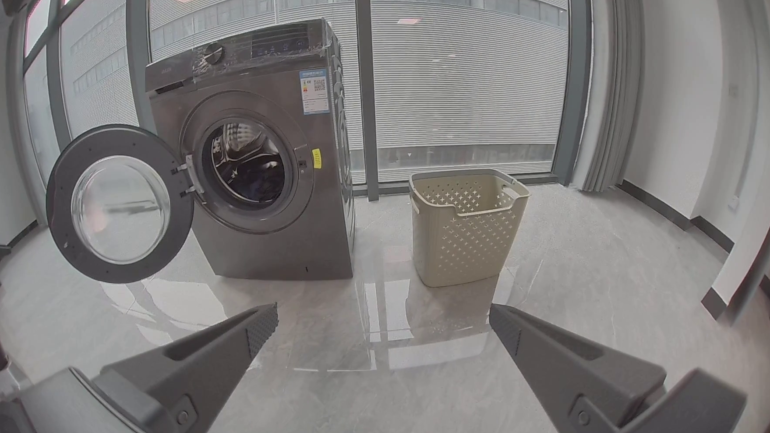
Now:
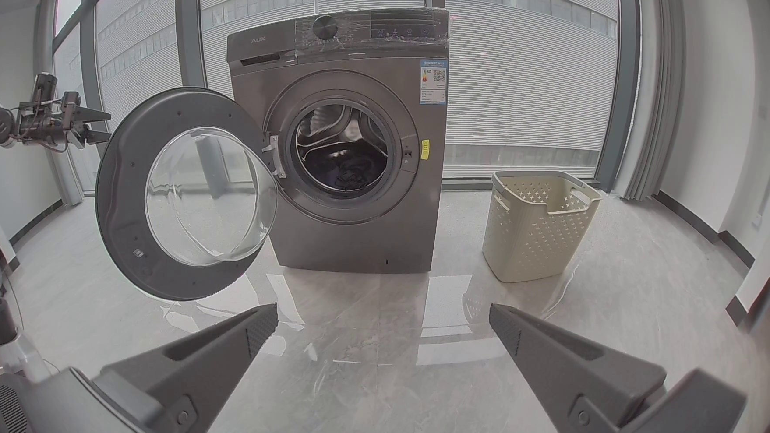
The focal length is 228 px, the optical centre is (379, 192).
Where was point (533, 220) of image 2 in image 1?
[443, 222]
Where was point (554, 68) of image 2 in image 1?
[496, 62]
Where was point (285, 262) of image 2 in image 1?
[220, 272]
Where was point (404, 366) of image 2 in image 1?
[312, 371]
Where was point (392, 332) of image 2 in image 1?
[306, 338]
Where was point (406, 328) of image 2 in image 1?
[320, 334]
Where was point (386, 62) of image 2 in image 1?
[269, 79]
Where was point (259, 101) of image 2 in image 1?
[174, 125]
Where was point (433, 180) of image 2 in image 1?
[332, 187]
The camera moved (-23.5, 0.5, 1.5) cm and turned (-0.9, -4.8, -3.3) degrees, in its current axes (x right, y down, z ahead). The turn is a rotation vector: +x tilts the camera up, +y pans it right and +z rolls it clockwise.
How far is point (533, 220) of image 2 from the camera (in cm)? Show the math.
Match in image 1: (443, 222)
Lens distortion: too large to triangulate
Depth by eye ≈ 60.5 cm
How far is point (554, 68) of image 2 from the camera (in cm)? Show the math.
Match in image 1: (496, 62)
Lens distortion: too large to triangulate
Depth by eye ≈ 109.4 cm
